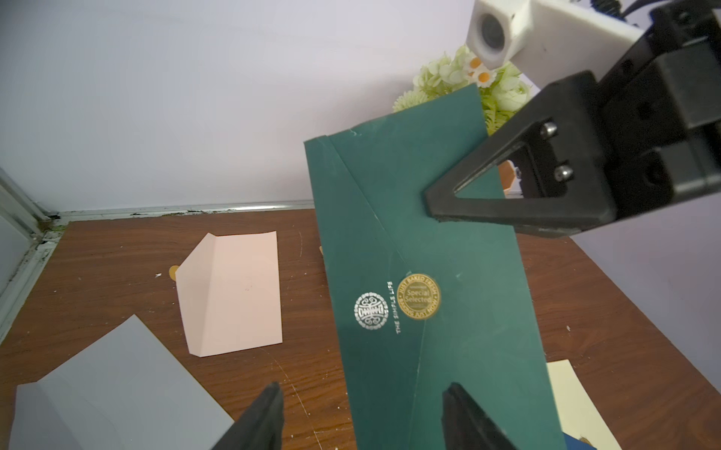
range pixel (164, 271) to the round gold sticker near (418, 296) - 446 millimetres
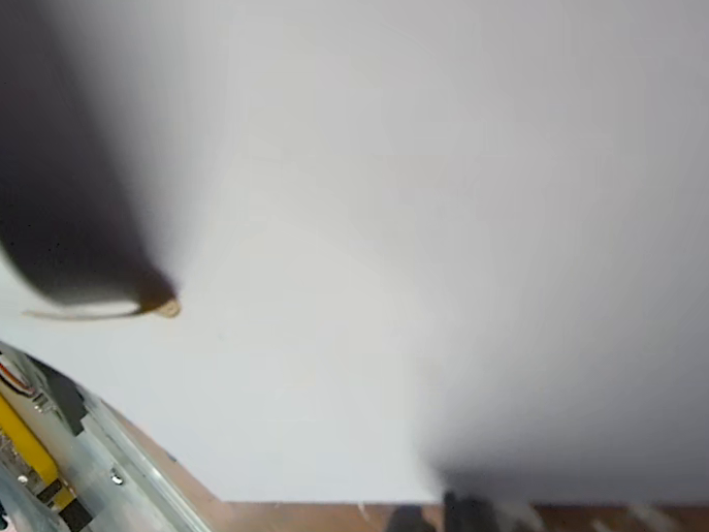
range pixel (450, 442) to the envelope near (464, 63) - 53 millimetres
